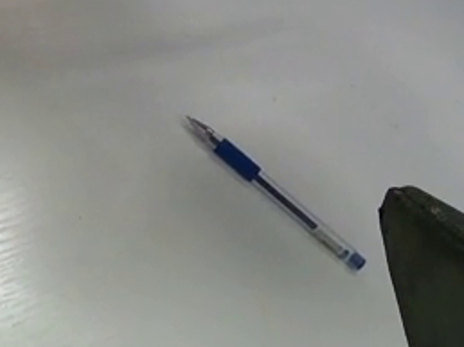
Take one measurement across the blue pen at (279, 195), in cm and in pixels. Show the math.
Physical size: about 13.7 cm
Opposite edges: (186, 117), (362, 265)
Size in pixels = sqrt((362 - 186)^2 + (265 - 117)^2) = 230 px
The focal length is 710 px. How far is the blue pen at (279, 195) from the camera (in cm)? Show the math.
Distance = focal length * physical size / size in pixels = 710 * 13.7 / 230 = 42.3 cm
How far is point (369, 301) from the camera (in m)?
0.41
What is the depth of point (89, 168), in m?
0.37
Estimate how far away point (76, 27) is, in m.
0.42
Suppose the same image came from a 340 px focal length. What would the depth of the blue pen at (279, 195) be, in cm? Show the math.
Distance = focal length * physical size / size in pixels = 340 * 13.7 / 230 = 20.3 cm
